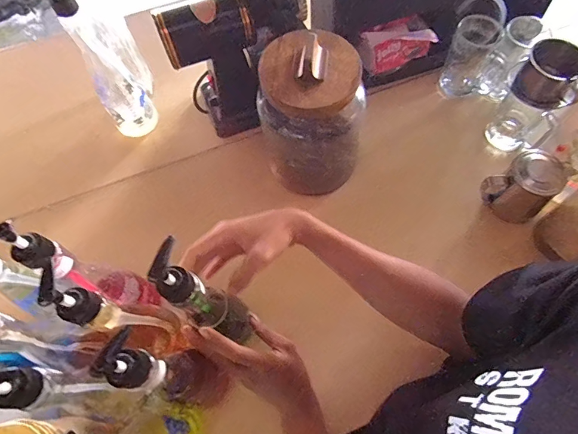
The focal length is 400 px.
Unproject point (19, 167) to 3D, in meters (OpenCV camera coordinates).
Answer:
(-0.468, -0.087, 0.716)

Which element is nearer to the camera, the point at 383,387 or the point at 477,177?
the point at 383,387

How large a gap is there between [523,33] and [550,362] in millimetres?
582

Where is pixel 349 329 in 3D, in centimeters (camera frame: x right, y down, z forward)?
(8.3, 15.3, 54.6)

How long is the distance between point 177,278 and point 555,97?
539mm

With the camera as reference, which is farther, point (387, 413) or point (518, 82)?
point (518, 82)

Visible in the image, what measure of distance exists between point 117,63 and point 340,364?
55.1 centimetres

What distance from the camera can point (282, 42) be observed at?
499 mm

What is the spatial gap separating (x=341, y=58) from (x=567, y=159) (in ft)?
1.15

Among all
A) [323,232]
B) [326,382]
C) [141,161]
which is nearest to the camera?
[323,232]

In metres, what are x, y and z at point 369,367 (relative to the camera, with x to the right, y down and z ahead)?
(0.107, 0.197, 0.524)

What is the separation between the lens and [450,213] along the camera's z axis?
0.66m

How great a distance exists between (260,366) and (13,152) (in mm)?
597

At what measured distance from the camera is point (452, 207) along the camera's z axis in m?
0.66

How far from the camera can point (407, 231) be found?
671mm

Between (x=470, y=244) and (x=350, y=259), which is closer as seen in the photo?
(x=350, y=259)

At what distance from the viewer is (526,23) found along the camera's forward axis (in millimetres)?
620

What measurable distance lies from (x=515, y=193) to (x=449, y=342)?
250mm

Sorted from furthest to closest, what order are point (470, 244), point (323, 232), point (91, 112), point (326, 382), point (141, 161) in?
1. point (91, 112)
2. point (141, 161)
3. point (470, 244)
4. point (326, 382)
5. point (323, 232)

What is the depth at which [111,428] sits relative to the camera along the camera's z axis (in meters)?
0.47

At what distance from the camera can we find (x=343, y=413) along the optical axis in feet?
1.64

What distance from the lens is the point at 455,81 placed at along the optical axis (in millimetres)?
686

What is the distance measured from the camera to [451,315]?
466 millimetres
